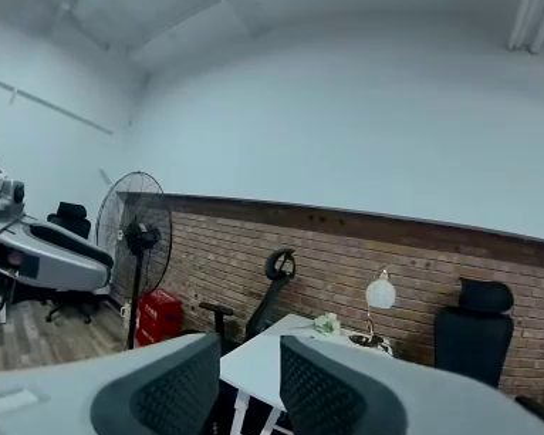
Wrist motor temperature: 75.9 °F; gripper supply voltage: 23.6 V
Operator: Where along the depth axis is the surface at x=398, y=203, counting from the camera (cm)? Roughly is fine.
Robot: approx. 105 cm
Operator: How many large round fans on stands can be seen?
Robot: There is one large round fan on a stand.
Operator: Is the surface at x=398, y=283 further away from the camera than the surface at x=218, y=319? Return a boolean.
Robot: false
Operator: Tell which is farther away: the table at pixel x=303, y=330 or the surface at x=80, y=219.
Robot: the surface at x=80, y=219
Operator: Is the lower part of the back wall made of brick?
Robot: Yes, it is.
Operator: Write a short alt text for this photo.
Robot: A wide view of a room with a low brick wall beneath a tall pale wall, with furniture and equipment standing in front of it.
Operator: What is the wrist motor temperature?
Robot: The wrist motor temperature is 75.9 °F.
